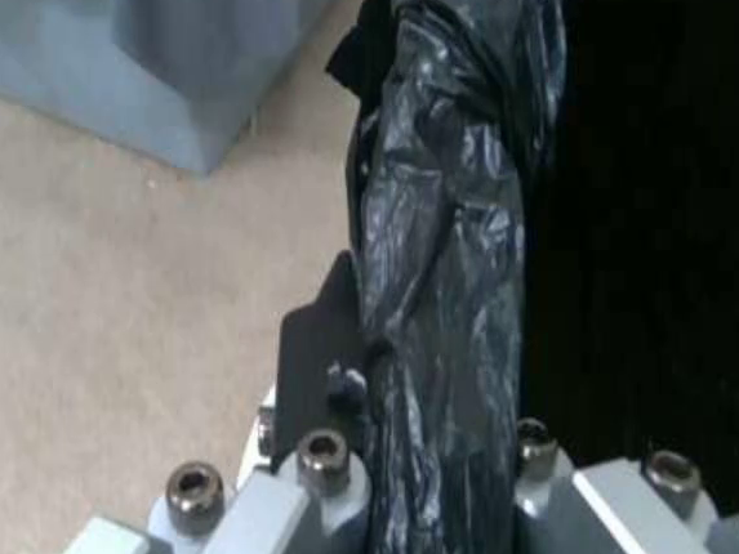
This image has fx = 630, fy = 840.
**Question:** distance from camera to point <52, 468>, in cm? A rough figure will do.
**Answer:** roughly 51 cm

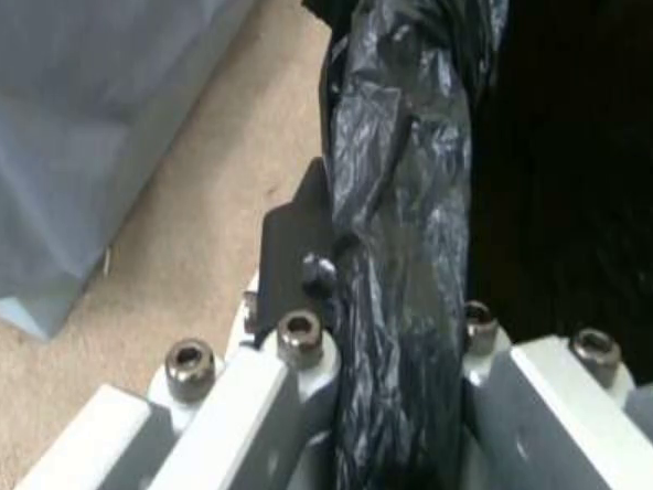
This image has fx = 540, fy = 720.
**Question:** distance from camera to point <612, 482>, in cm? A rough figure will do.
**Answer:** roughly 7 cm

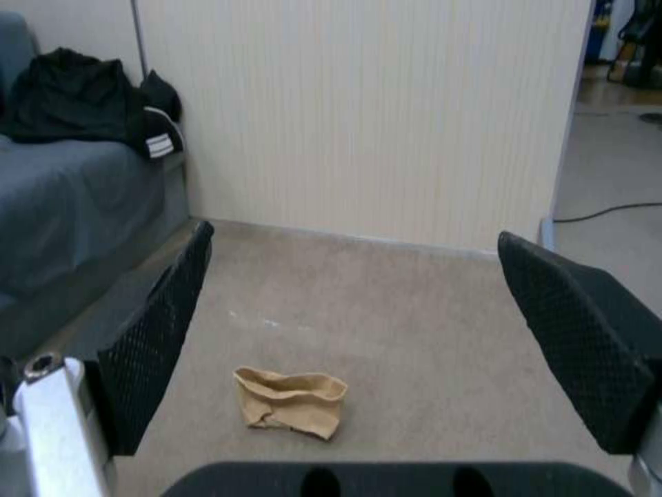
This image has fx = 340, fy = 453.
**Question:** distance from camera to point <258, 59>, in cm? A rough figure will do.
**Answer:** roughly 104 cm

